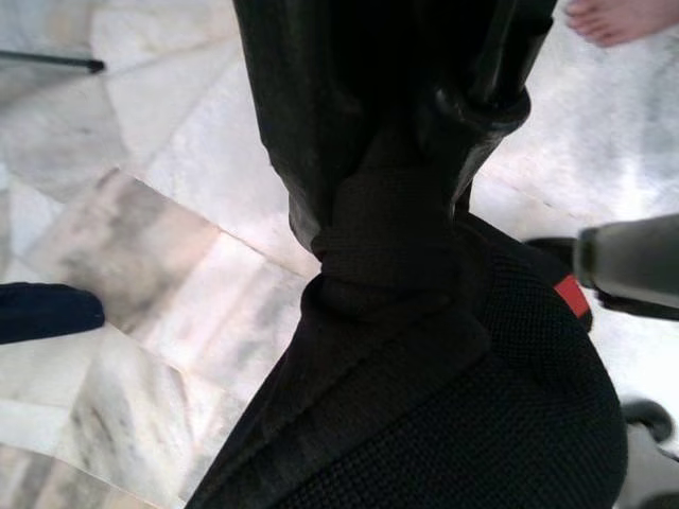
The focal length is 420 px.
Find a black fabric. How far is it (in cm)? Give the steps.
Position in the image: (36, 312)
Endpoints: (52, 284), (52, 336)
Size in pixels = 336 - 284 = 52 px
Real size ≈ 9.5 cm
Distance from the camera = focal length * real size / size in pixels = 420 * 9.5 / 52 = 76.7 cm
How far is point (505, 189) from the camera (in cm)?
68.8
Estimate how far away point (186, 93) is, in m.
0.85
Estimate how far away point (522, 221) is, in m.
0.68
